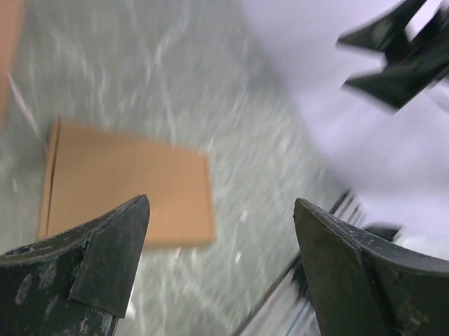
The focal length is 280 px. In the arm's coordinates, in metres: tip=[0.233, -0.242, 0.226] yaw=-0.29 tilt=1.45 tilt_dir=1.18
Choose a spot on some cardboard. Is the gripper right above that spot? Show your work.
Cardboard: pixel (99, 168)
Where the gripper would land: (99, 266)
Offset right in the image ≈ -0.035 m
Offset up in the image ≈ 0.092 m
Image right, in the arm's axes = (cos(yaw), sin(yaw)) = (cos(-0.29), sin(-0.29)) = (0.958, -0.286)
Image up, in the arm's axes = (-sin(yaw), cos(yaw)) = (0.286, 0.958)
Move = offset right · image right + offset up · image up = -0.035 · (0.958, -0.286) + 0.092 · (0.286, 0.958) = (-0.007, 0.098) m
Goal = tip + move = (0.233, -0.242) + (-0.007, 0.098) = (0.226, -0.144) m
Length of the move = √((-0.007)² + 0.098²) = 0.098 m
Lined up (within 0.02 m)? 0.098 ≥ 0.02, so no
